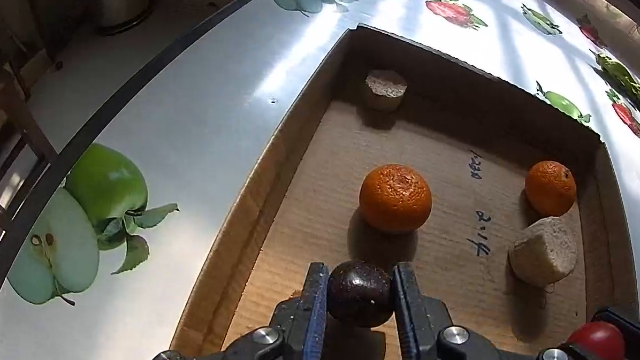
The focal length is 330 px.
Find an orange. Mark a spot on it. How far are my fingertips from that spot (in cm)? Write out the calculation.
Where the fingertips would meet: pixel (360, 271), depth ~ 13.1 cm
Orange: pixel (394, 193), depth ~ 14.2 cm
Ahead = object depth - fingertip depth = 14.2 - 13.1 = 1.1 cm
Right of the fingertips ~ 1.4 cm
Down from the fingertips ~ -3.1 cm
Straight-line distance = sqrt(ahead**2 + right**2 + down**2) = sqrt(1.1**2 + 1.4**2 + (-3.1)**2) = 3.6 cm
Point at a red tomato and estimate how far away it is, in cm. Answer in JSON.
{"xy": [599, 338], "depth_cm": 10.3}
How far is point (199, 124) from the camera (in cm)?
16.4
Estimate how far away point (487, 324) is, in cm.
14.3
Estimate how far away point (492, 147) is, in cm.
21.0
